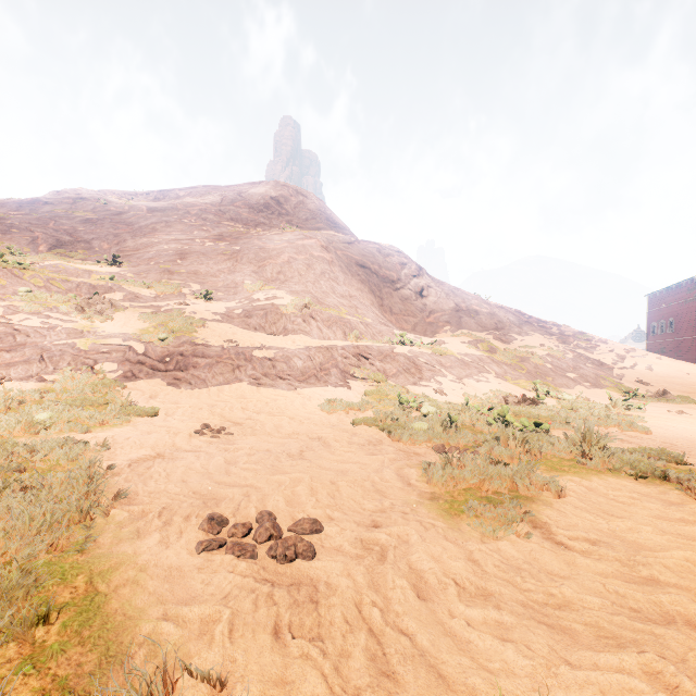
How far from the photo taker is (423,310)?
2369 cm

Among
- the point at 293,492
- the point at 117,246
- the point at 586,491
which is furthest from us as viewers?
the point at 117,246

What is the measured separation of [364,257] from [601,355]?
16.5 metres

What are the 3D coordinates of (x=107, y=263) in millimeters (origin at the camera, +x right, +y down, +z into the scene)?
(-12524, -4382, 18094)

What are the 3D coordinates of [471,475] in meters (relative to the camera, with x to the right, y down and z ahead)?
(1.26, 1.30, 3.55)

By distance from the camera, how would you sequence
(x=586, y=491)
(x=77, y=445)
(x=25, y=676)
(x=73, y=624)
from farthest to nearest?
1. (x=77, y=445)
2. (x=586, y=491)
3. (x=73, y=624)
4. (x=25, y=676)

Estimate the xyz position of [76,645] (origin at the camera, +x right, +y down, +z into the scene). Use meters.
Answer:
(-1.16, 1.27, 1.49)

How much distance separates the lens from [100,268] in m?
16.3

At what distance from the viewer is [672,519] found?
3.09 metres

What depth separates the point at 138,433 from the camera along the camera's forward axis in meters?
5.05

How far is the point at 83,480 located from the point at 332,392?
6.48 meters

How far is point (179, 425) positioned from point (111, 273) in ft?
43.2

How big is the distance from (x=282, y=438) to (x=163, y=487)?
2207 mm

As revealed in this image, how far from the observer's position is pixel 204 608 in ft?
5.61

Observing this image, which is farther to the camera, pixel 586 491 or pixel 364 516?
pixel 586 491

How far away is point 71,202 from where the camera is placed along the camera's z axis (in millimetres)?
28781

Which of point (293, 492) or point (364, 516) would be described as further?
point (293, 492)

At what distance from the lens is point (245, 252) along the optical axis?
1883 cm

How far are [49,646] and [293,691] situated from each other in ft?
3.45

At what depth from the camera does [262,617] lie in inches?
66.9

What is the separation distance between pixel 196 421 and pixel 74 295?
837 cm

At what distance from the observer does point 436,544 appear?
2422mm

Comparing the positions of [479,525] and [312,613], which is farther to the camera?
[479,525]
